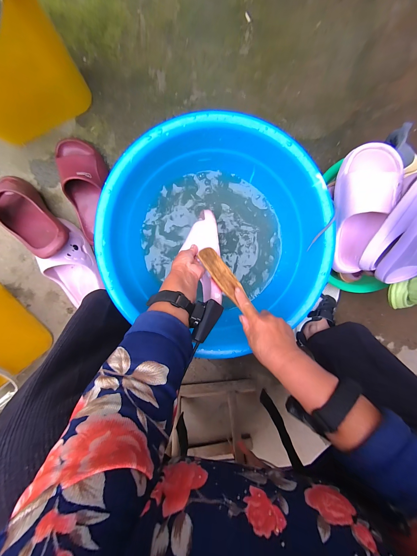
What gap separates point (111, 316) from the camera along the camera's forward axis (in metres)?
0.37

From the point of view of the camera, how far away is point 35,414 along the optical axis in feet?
0.66

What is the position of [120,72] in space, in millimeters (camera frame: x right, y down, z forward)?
(-214, -497, 509)

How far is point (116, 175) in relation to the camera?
374 millimetres

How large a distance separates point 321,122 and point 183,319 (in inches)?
25.04

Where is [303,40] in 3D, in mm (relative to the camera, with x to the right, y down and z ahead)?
(239, -599, 531)

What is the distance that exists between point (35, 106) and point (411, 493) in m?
0.83

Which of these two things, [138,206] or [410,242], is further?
[138,206]

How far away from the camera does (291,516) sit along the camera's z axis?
177mm

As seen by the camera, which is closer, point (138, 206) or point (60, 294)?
point (138, 206)

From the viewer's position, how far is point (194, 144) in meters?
0.42

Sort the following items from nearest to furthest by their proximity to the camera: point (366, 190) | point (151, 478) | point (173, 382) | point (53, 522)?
1. point (53, 522)
2. point (151, 478)
3. point (173, 382)
4. point (366, 190)

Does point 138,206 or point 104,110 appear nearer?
point 138,206

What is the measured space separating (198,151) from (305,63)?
0.40 metres

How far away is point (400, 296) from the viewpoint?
1.479 feet

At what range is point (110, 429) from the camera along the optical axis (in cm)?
18.2

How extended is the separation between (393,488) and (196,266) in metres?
0.36

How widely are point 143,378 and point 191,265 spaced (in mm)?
212

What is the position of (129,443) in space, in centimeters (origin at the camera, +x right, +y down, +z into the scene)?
(-6.7, 14.1, 18.0)

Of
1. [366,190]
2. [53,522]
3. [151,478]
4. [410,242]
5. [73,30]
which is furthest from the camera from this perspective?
[73,30]

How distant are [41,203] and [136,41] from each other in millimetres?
447

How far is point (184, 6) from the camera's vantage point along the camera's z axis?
497mm

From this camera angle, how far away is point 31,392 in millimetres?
217
